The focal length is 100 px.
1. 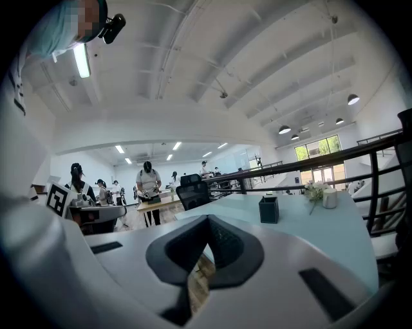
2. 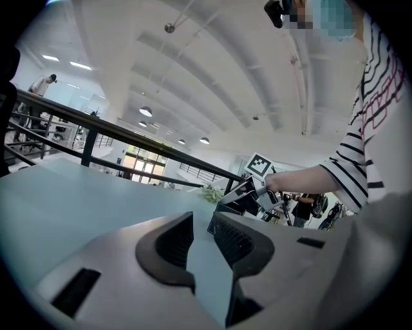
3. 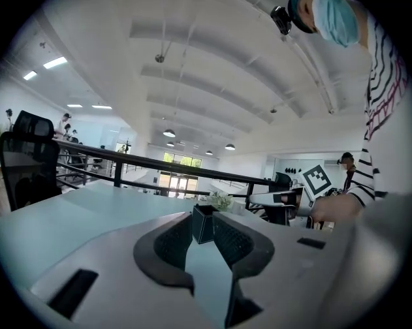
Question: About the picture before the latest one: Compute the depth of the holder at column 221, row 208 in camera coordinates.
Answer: about 0.31 metres

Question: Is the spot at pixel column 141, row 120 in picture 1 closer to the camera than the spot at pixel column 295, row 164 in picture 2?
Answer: yes

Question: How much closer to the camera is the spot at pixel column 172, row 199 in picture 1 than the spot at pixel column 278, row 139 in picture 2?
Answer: 2.24 metres

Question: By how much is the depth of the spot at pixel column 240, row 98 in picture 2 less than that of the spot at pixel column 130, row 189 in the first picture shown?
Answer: 1.99 metres

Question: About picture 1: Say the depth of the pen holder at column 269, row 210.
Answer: about 0.44 metres

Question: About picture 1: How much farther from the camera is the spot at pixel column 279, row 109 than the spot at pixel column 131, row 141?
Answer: about 1.89 metres

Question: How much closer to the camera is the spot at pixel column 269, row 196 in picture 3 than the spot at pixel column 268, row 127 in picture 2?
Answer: 4.00 metres

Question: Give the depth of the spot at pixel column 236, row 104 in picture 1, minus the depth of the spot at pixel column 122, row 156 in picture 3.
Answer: 3.14 metres

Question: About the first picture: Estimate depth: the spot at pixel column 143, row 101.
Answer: about 2.24 metres

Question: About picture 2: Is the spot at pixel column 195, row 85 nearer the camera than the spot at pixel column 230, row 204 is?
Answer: no

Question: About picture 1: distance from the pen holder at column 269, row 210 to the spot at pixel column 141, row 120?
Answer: about 3.09 metres

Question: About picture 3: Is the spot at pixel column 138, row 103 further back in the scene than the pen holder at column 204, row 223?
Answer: yes

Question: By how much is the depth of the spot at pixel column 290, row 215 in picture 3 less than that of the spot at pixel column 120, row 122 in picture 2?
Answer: 4.74 metres

